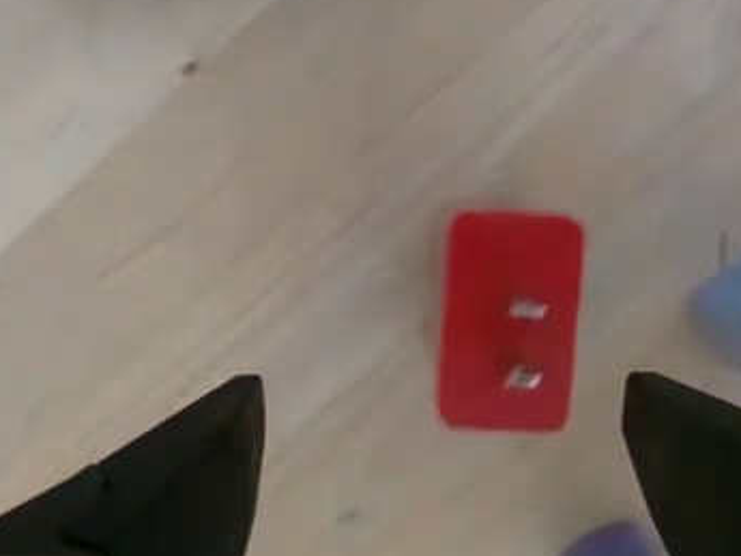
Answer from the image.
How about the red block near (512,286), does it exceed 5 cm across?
no

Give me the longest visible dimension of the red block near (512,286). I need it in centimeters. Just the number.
4

